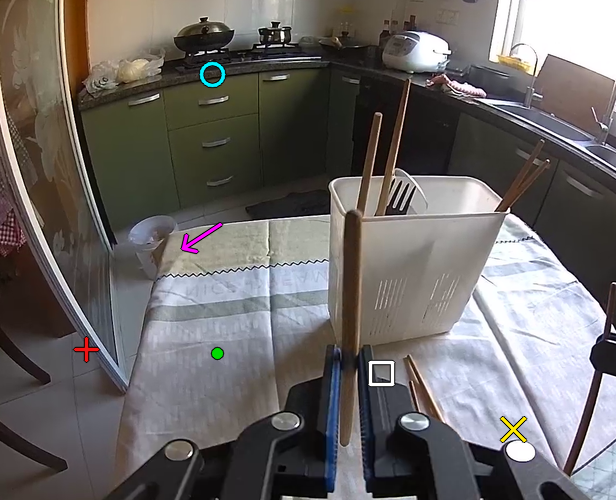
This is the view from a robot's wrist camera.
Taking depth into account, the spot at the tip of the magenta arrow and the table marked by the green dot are 19 centimetres apart.
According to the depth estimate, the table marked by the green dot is 32 centimetres from the camera.
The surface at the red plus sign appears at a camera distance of 112 centimetres.
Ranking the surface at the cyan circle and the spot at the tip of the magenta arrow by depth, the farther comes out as the surface at the cyan circle.
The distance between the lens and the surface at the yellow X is 24 centimetres.
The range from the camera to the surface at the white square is 30 centimetres.
